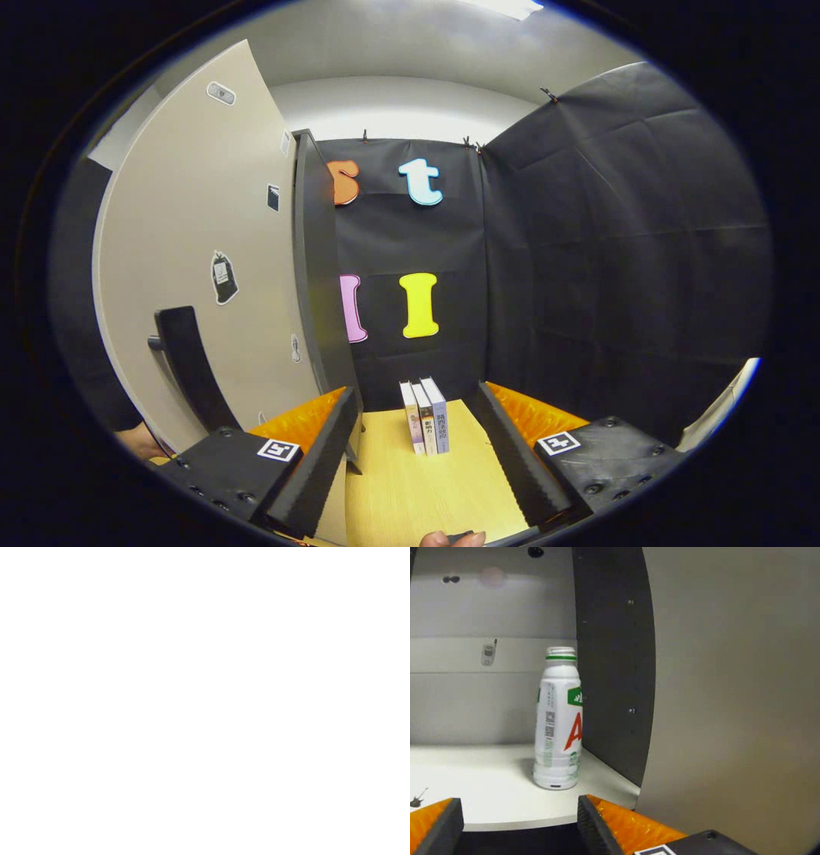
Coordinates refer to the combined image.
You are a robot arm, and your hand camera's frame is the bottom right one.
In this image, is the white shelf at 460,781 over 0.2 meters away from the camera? Yes
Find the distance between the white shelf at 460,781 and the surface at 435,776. 0.040 meters
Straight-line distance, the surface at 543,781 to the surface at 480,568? 0.475 meters
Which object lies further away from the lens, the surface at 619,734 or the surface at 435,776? The surface at 619,734
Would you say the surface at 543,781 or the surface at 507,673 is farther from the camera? The surface at 507,673
